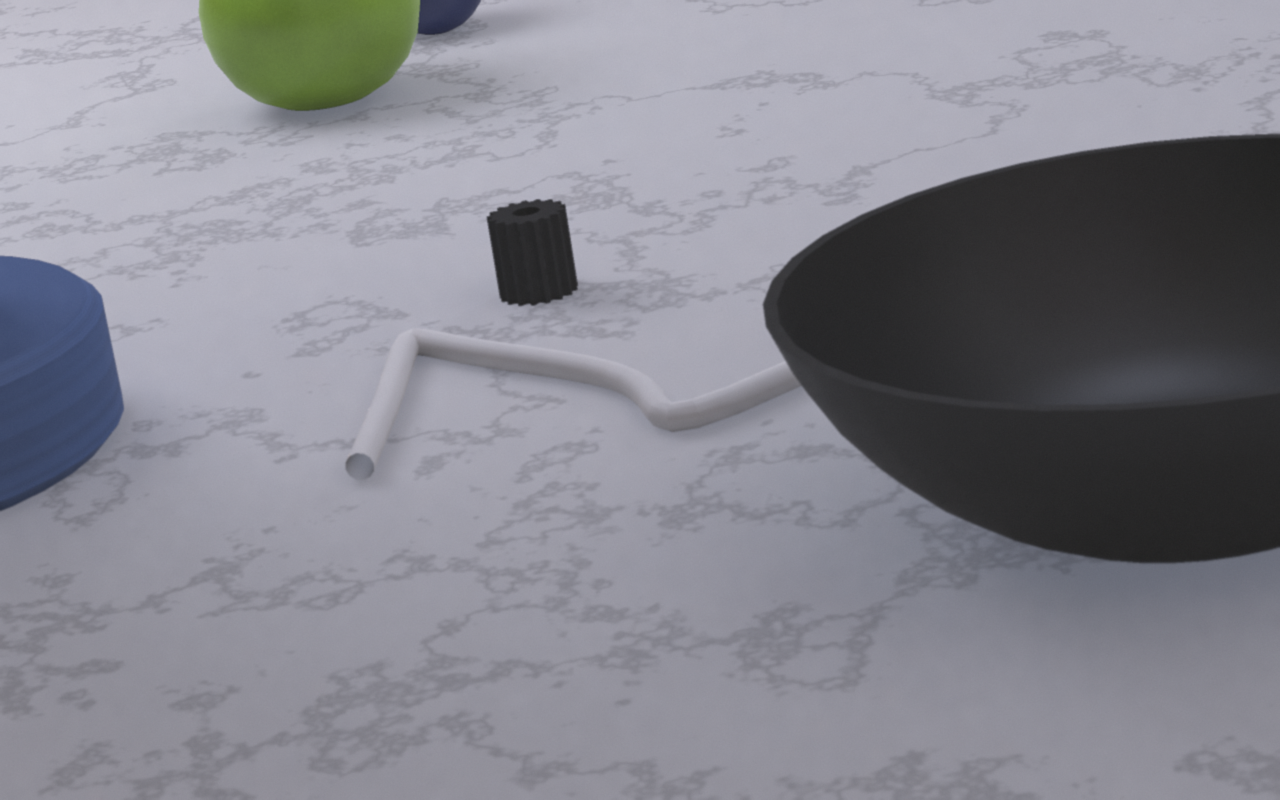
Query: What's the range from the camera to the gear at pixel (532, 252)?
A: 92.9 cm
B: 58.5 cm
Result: A
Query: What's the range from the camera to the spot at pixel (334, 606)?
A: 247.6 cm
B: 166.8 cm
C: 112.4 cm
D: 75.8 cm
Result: D
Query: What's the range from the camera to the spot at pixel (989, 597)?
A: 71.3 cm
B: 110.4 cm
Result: A
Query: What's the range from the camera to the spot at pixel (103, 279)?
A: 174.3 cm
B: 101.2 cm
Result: B
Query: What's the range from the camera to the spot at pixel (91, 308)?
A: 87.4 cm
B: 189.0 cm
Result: A
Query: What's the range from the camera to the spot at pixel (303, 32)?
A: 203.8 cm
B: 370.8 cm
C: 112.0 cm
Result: C
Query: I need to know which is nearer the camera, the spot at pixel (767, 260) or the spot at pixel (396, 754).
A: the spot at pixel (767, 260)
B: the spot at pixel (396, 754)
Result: B
